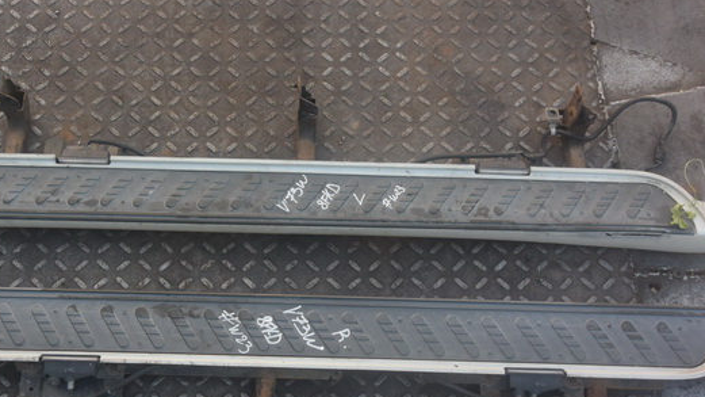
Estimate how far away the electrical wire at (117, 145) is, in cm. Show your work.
Edges: (89, 139), (145, 154)
True size ≈ 11.8 cm
Apparent size = sqrt((145 - 89)^2 + (154 - 139)^2) = 58 px
Focal length ≈ 870 px
Distance from the camera = focal length * true size / apparent size = 870 * 11.8 / 58 = 177.0 cm
